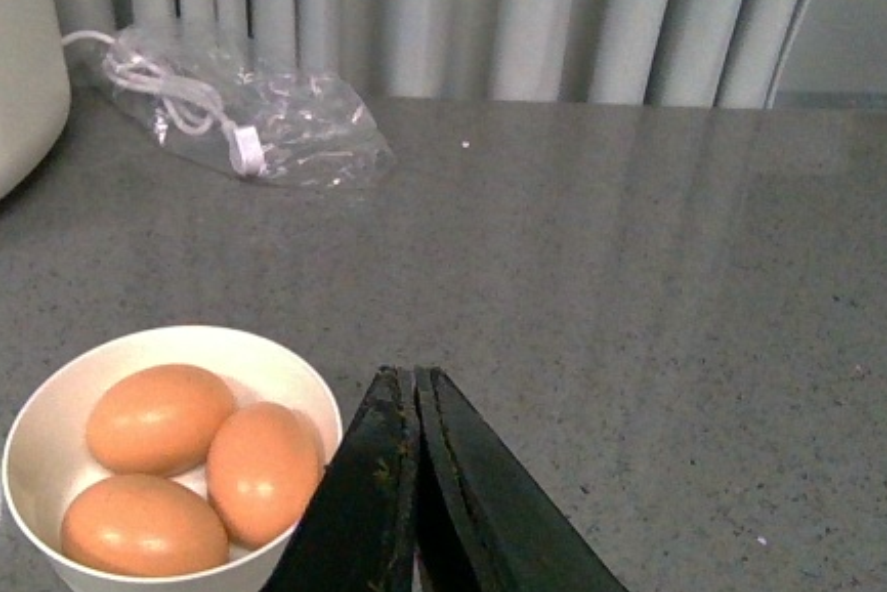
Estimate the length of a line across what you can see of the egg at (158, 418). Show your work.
True span ≈ 5.3 cm
Endpoints: (89, 418), (226, 418)
Span in the image = 226 − 89 = 137 px
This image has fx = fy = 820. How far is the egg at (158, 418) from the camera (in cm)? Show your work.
Depth = focal length × true span ÷ span in the image = 820 × 5.3 ÷ 137 = 31.7 cm
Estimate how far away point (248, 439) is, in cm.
29.7
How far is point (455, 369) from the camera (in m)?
0.394
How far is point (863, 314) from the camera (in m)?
0.437
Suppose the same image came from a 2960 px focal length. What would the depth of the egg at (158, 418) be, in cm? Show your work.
Depth = focal length × true span ÷ span in the image = 2960 × 5.3 ÷ 137 = 114.5 cm
